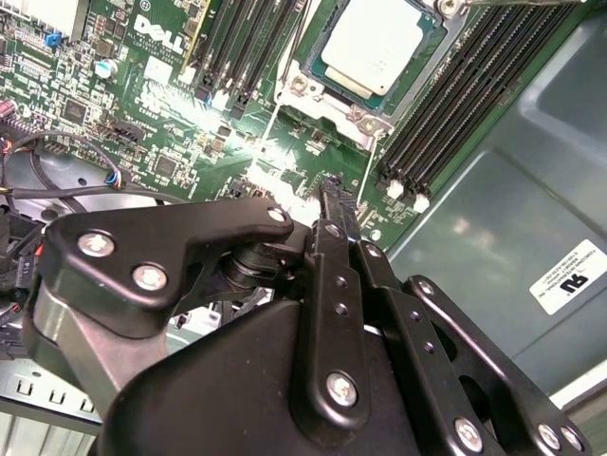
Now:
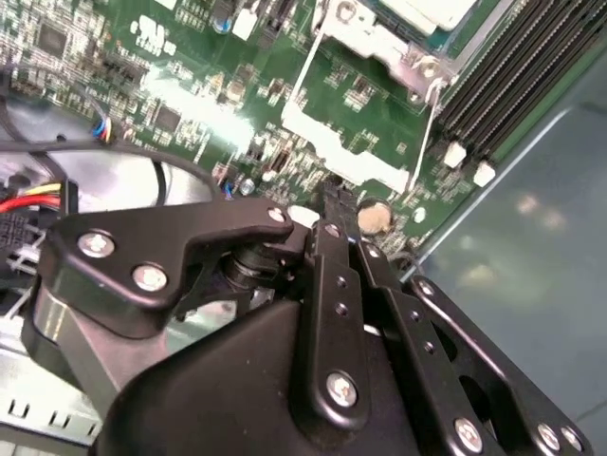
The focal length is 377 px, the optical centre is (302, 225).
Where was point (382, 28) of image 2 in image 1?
[329, 96]
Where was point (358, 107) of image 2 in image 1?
[317, 153]
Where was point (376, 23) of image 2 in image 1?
[323, 92]
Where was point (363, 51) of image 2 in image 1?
[315, 115]
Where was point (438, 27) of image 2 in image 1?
[373, 93]
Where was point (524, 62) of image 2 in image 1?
[446, 115]
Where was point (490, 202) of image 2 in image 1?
[433, 223]
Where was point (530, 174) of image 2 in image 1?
[457, 203]
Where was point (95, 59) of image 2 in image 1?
[107, 125]
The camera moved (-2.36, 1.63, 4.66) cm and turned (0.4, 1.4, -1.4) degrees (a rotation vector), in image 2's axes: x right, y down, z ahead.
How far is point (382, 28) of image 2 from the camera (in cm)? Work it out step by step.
In image 1: (329, 96)
Lens distortion: small
Corrected for the turn = (329, 96) rotated by (-0.4, -1.4, 1.4) degrees = (323, 100)
Parallax in y = 100 - 28 = 72 px
Pixels from centre = 100 - 225 = -125 px
Depth = (focal length * move down - pixels from centre * move ahead) / parallax = (377 * 1.63 - (-125) * 4.66) / 72 = (614.51 - (-582.5)) / 72 = 1197.01 / 72 = 16.6 cm
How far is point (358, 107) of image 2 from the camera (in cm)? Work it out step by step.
In image 1: (317, 153)
Lens distortion: small
Corrected for the turn = (317, 153) rotated by (-0.4, -1.4, 1.4) degrees = (309, 156)
Parallax in x = 309 - 358 = -49 px
Pixels from centre = 309 - 302 = 7 px
Depth = (focal length * move right - pixels from centre * move ahead) / parallax = (377 * (-2.36) - 7 * 4.66) / (-49) = (-889.72 - 32.62) / (-49) = -922.34 / (-49) = 18.8 cm
